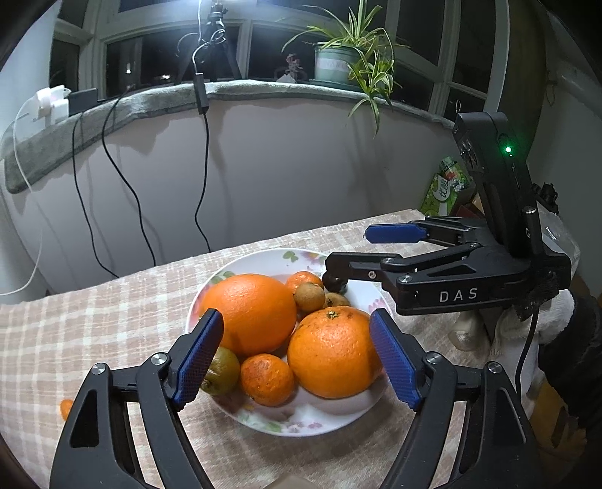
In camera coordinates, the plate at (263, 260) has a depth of 9.3 inches.
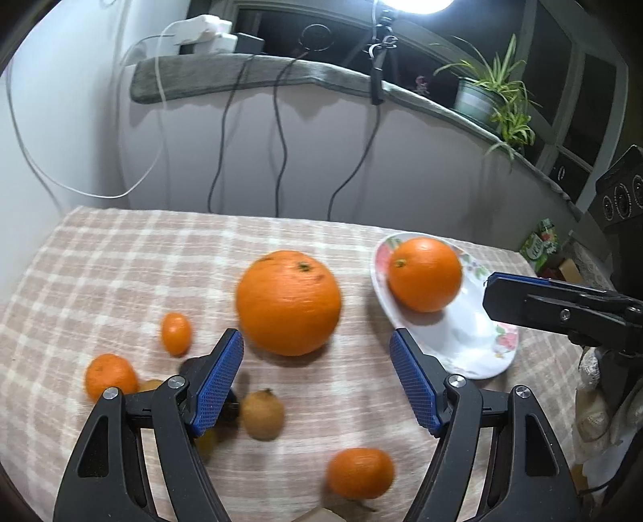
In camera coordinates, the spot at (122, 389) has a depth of 3.8 inches.
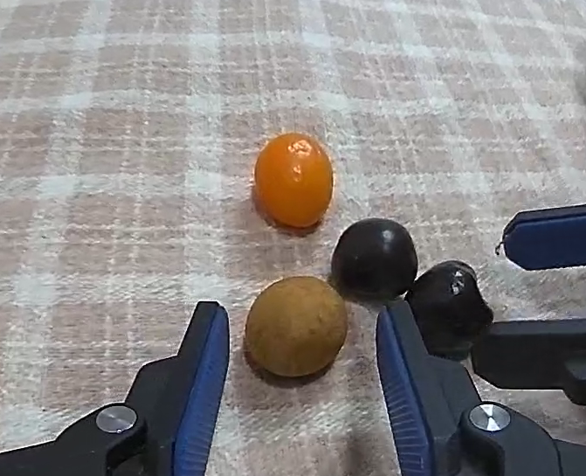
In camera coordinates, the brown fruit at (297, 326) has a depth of 5.1 inches.
